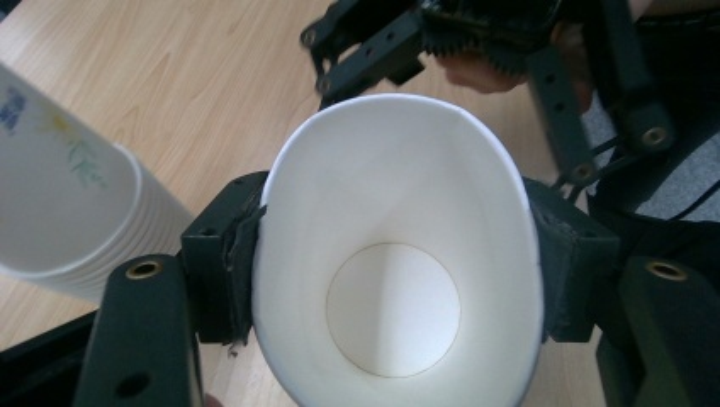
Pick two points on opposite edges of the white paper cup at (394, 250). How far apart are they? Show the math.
Real size: about 6.3 cm
Edges: (258, 250), (537, 250)
Size in pixels = 537 - 258 = 279 px
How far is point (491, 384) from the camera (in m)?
0.078
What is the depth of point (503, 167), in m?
0.087
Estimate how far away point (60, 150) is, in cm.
13.6
